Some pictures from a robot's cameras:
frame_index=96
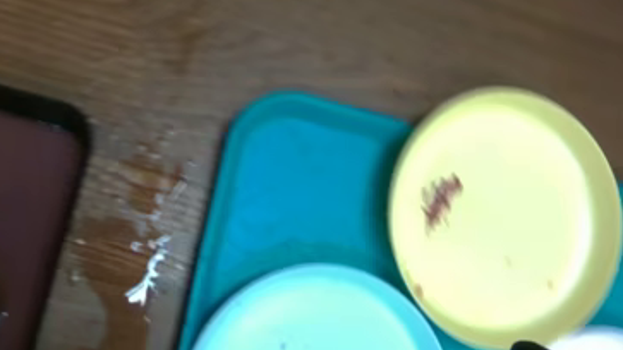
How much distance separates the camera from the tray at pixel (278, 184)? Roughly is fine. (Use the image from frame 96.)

About 39 cm.

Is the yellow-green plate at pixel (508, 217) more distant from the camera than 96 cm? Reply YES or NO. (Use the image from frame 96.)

NO.

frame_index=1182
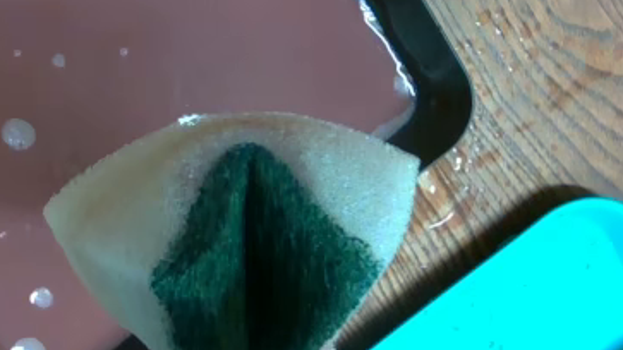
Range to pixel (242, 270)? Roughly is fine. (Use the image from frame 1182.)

About 7 cm.

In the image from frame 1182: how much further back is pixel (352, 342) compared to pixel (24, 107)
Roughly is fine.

About 8 cm.

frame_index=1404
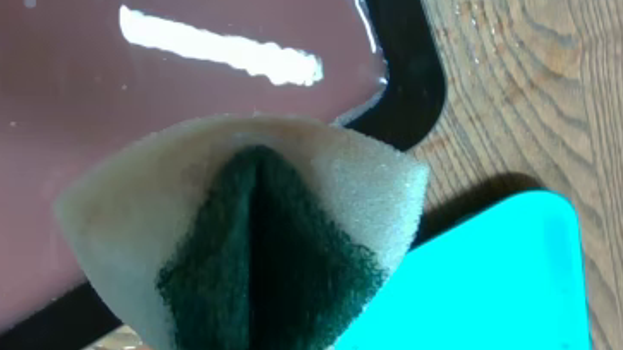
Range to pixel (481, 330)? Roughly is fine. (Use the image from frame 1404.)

About 40 cm.

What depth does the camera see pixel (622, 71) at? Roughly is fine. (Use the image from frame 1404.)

About 36 cm.

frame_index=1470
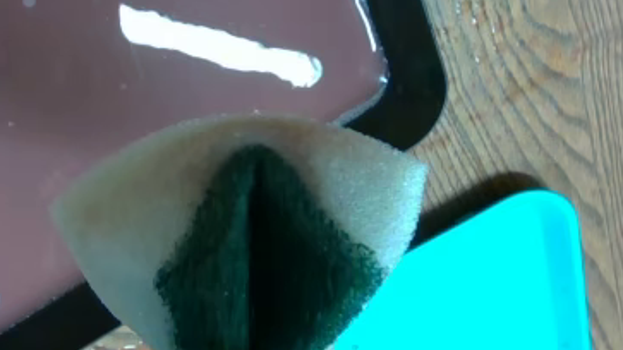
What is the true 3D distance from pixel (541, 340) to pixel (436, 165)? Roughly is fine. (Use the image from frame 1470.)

About 19 cm.

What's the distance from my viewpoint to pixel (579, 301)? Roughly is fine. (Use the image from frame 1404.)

About 41 cm.

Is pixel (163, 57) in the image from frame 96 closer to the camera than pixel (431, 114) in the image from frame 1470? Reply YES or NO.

NO.

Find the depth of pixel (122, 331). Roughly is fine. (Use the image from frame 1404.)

About 29 cm.

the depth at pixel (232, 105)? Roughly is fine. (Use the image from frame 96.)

About 40 cm.

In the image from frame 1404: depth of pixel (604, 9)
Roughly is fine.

About 33 cm.

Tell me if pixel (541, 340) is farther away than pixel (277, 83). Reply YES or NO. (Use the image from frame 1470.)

YES.

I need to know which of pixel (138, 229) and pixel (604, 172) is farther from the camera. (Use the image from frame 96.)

Pixel (604, 172).

